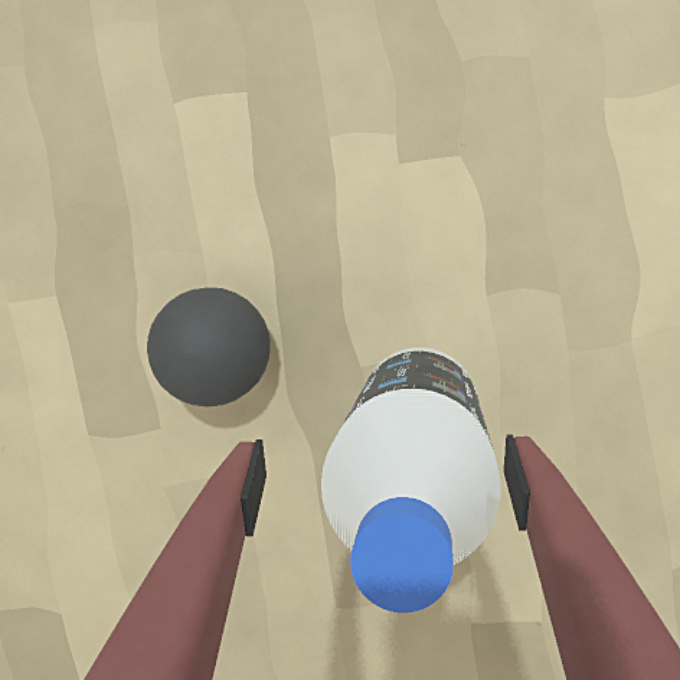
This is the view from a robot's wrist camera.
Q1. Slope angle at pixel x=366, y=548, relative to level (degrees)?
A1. 0

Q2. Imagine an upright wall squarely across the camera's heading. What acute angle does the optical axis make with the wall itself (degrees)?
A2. 11

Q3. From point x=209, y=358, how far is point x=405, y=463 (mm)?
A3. 153

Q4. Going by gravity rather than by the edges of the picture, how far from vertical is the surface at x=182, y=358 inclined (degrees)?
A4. 83

